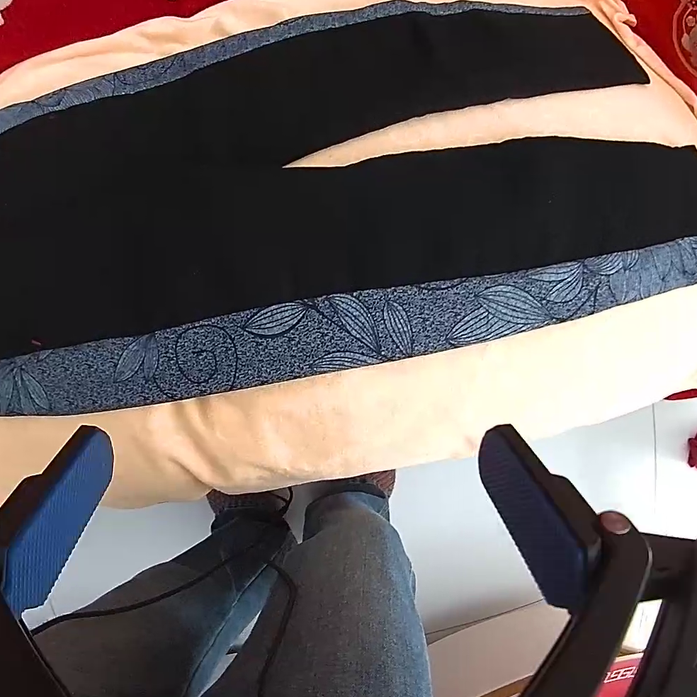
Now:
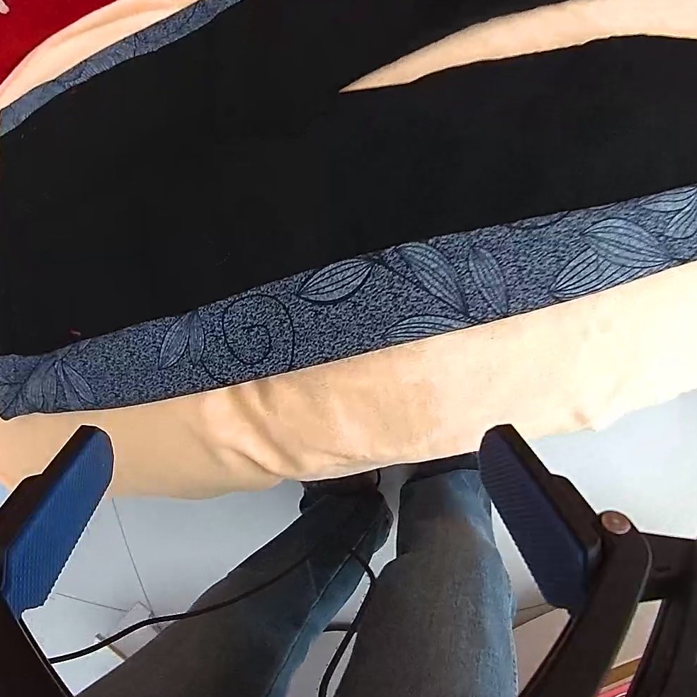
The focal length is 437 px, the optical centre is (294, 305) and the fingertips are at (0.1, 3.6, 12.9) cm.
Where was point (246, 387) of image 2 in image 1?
[190, 404]
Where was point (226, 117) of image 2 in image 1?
[192, 168]
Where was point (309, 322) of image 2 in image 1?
[250, 351]
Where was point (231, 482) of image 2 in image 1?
[165, 491]
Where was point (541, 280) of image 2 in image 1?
[440, 329]
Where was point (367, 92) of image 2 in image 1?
[309, 169]
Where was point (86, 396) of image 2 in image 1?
[41, 402]
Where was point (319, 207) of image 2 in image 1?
[267, 258]
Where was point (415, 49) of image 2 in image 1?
[359, 134]
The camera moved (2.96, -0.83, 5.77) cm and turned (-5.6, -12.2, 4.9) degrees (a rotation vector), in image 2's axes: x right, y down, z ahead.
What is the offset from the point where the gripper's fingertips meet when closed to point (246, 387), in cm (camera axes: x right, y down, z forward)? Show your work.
Match in image 1: (190, 404)
Lens distortion: too large to triangulate
Depth ~ 31.2 cm
Right of the camera ~ -3.5 cm
Down from the camera ~ 6.0 cm
Offset = (right, down, depth) - fingertips = (-3.5, 6.0, 31.2) - (0.1, 3.6, 12.9) = (-3.6, 2.4, 18.3) cm
Would the fingertips close on that exact spot? no
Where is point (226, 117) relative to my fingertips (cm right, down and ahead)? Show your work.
Match in image 1: (192, 168)
Lens distortion: noticeable, but triangulation still works here
Without the rotation = (192, 168) rotated by (5.6, 12.2, -4.9) degrees = (272, 130)
Parallax in x = 272 - 226 = 46 px
Pixels from centre = 272 - 294 = -22 px
Depth = (focal length * move right - pixels from centre * move ahead) / parallax = (437 * 2.96 - (-22) * 5.77) / 46 = (1293.52 - (-126.94)) / 46 = 1420.46 / 46 = 30.9 cm
Right of the camera ~ -5.2 cm
Down from the camera ~ -14.4 cm
Offset = (right, down, depth) - fingertips = (-5.2, -14.4, 30.9) - (0.1, 3.6, 12.9) = (-5.3, -18.0, 18.0) cm
Would the fingertips close on that exact spot? no
